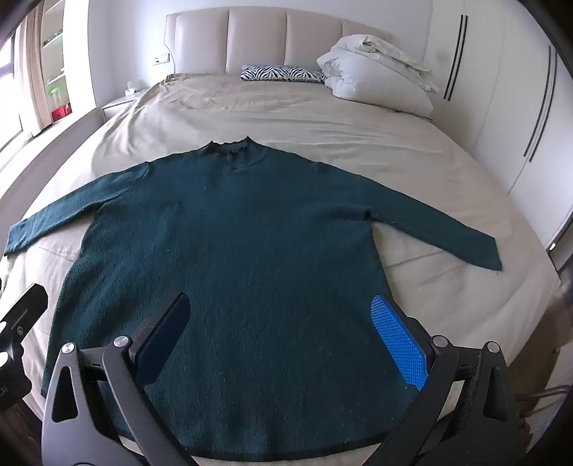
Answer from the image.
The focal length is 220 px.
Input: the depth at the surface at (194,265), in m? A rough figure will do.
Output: 0.27 m
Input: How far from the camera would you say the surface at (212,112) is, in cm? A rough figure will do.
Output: 67 cm
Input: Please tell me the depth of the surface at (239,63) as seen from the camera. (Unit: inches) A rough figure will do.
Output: 51 in
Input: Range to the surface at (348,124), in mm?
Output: 685 mm
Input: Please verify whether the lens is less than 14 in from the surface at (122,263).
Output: yes
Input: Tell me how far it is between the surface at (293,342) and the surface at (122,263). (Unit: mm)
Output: 249 mm
